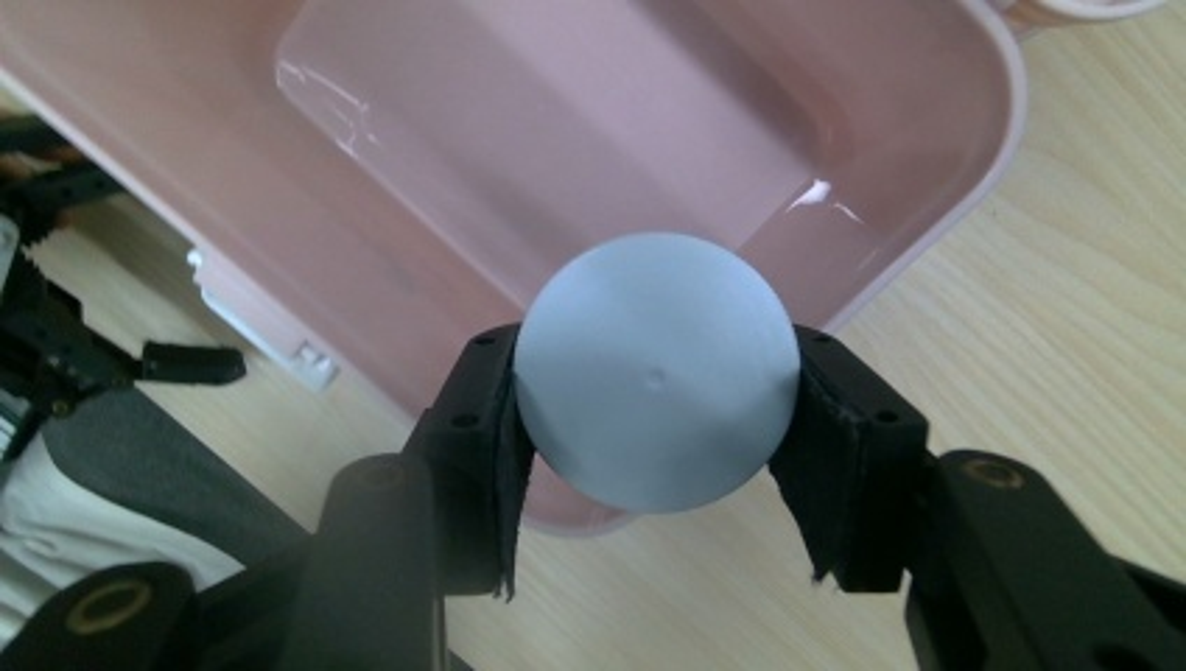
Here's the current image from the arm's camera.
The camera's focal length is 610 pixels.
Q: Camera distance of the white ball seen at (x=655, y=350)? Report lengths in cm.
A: 8.3 cm
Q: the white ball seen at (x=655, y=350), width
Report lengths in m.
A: 0.040 m
